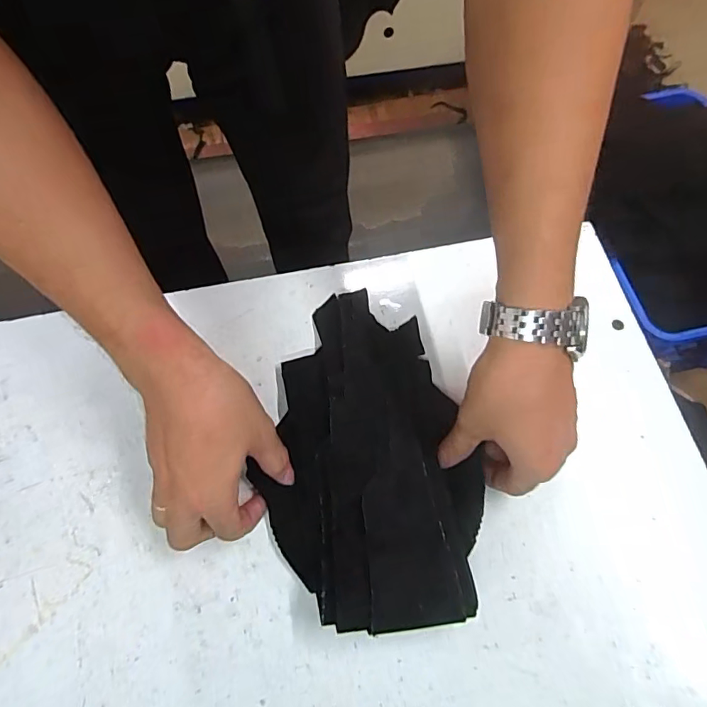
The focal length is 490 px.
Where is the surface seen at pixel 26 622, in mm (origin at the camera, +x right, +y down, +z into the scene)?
(-242, 199, 362)

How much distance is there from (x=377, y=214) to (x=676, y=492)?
1.014 meters

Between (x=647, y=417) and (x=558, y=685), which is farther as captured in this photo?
(x=647, y=417)

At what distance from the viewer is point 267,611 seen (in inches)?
14.20

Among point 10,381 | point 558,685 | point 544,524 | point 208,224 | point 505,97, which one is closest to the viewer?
point 505,97

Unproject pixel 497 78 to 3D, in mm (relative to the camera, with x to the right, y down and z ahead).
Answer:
(85, -162, 288)

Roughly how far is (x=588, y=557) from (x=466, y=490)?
4.12 inches

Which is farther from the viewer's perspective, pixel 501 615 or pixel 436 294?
pixel 436 294

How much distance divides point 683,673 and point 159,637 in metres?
0.366

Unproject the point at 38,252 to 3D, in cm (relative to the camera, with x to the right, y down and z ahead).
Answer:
(-18.2, -5.9, 28.4)

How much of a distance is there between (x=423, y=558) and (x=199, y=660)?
178 mm

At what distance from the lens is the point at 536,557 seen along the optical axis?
14.60 inches

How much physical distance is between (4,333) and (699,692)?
2.015ft

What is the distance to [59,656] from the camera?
1.165 feet

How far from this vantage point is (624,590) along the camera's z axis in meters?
0.357

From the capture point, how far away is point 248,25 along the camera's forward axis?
43.4cm

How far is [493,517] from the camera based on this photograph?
384 millimetres

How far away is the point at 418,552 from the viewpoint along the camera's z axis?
1.092 feet

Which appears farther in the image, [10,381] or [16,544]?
[10,381]

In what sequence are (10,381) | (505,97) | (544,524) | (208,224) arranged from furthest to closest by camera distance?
(208,224), (10,381), (544,524), (505,97)

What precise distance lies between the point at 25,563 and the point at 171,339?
23.3 cm

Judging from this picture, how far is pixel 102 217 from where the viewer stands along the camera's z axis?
308mm

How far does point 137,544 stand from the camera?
381mm
